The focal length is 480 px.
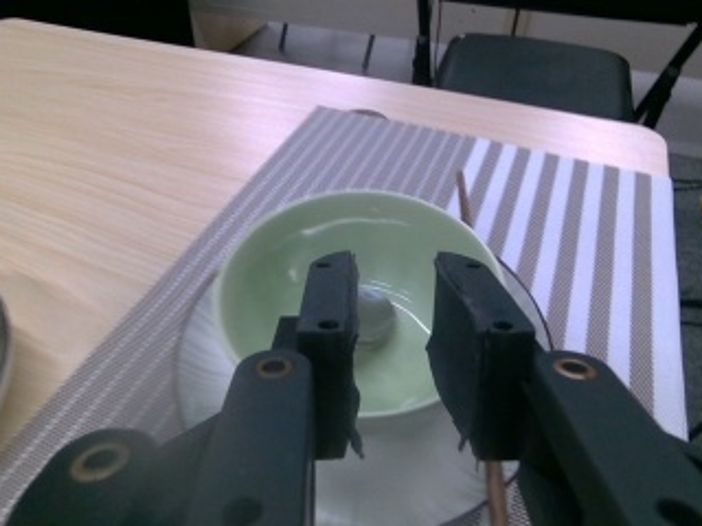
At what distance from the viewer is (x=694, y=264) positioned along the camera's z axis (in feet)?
3.79

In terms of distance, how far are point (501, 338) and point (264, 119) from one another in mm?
401

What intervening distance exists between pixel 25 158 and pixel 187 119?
0.14 meters

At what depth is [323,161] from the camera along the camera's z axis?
386 millimetres

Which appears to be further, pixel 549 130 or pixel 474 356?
pixel 549 130

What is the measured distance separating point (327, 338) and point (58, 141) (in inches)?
17.49

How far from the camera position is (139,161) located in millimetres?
395

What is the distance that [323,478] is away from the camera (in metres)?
0.20

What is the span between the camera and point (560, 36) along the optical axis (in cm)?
133.9

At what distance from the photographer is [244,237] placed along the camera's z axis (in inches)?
8.68

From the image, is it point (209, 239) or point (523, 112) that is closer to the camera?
point (209, 239)

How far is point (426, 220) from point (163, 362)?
16.2 cm

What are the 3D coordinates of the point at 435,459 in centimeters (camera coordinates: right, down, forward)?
(3.5, 8.1, 19.6)

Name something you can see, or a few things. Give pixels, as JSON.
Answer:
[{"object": "chopstick", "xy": [461, 196]}, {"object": "bowl", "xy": [306, 257]}]

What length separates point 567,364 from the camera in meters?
0.07

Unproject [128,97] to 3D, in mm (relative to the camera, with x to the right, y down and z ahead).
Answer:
(-221, -164, 469)

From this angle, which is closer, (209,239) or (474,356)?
(474,356)

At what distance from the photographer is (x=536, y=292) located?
0.29m
